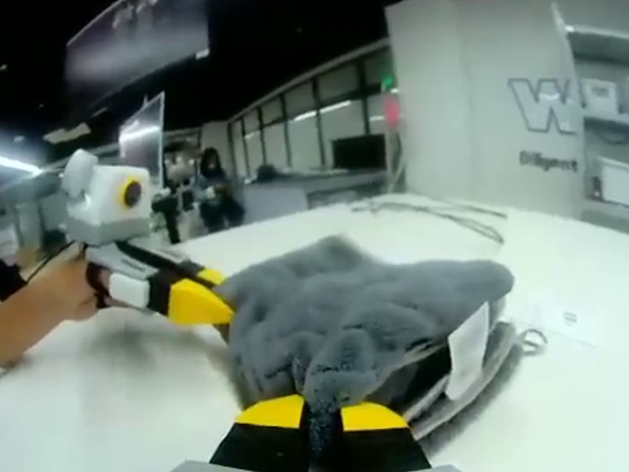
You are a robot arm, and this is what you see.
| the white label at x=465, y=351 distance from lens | 11.4 cm |
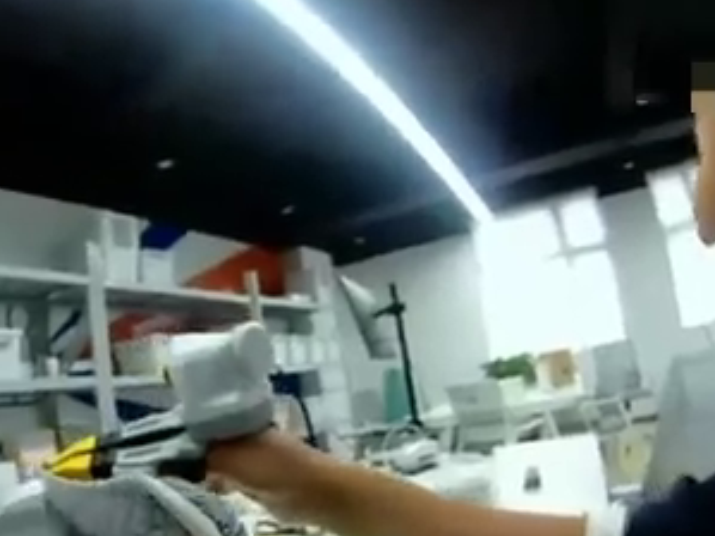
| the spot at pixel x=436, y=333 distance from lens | 617.3 cm |
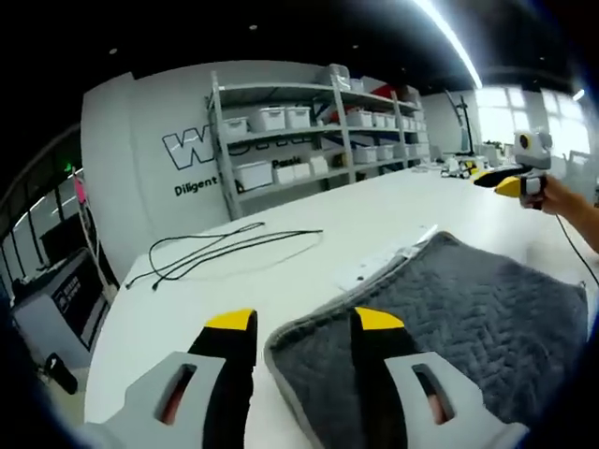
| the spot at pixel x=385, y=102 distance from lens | 280.4 cm |
